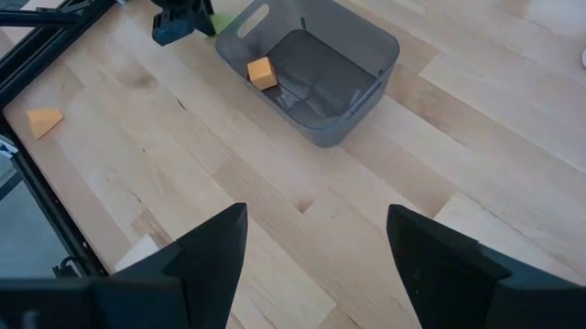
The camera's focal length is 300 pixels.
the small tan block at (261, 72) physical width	3.2 cm
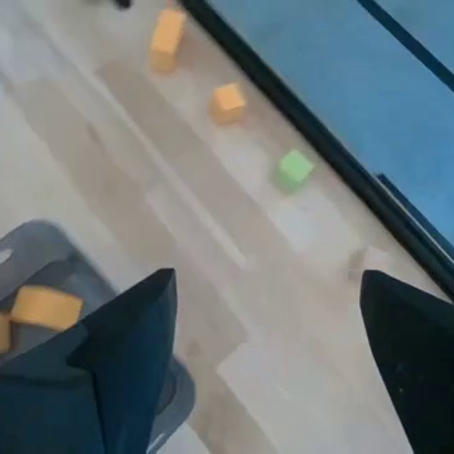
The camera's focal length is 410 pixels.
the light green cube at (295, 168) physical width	4.0 cm
